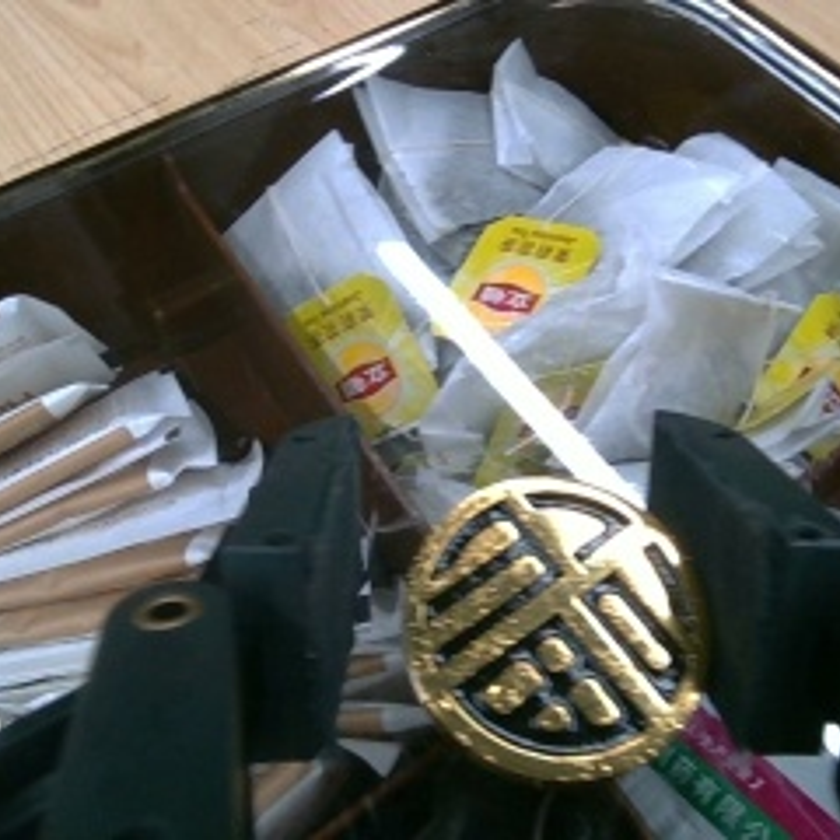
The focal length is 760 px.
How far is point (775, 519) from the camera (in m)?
0.07
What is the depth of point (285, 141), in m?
0.17
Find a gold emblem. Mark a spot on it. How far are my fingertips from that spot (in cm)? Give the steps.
Where the fingertips would meet: pixel (499, 464), depth ≈ 11.2 cm
Gold emblem: pixel (558, 628), depth ≈ 7.3 cm
Ahead = object depth − fingertip depth = 7.3 − 11.2 = -3.9 cm
Right of the fingertips ≈ 0.3 cm
Down from the fingertips ≈ 1.4 cm
Total distance = √(ahead² + right² + down²) = √((-3.9)² + 0.3² + 1.4²) = 4.2 cm
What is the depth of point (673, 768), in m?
0.12
